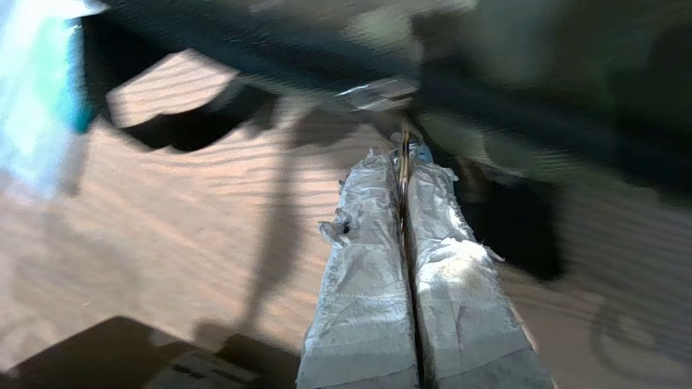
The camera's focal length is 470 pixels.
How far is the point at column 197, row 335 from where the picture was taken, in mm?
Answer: Around 390 millimeters.
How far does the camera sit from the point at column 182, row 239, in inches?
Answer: The camera is 14.4 inches from the point at column 182, row 239.
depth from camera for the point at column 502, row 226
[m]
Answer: Depth: 0.278 meters.
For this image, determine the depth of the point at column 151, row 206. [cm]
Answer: Depth: 36.6 centimeters.
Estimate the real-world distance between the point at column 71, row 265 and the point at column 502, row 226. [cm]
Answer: ~36.7 centimeters
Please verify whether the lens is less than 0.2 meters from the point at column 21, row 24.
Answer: no
